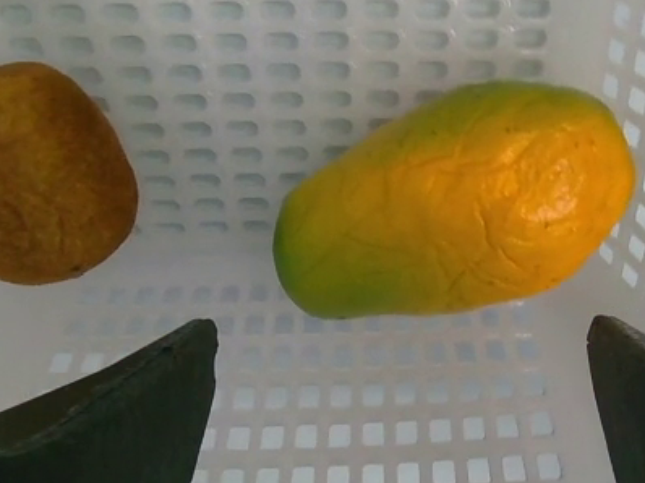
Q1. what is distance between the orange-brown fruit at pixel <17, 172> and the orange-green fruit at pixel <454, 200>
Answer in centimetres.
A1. approx. 11.9 centimetres

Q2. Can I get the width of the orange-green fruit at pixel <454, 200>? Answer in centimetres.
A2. approx. 5.8 centimetres

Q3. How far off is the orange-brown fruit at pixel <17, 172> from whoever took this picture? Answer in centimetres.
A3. approx. 17.1 centimetres

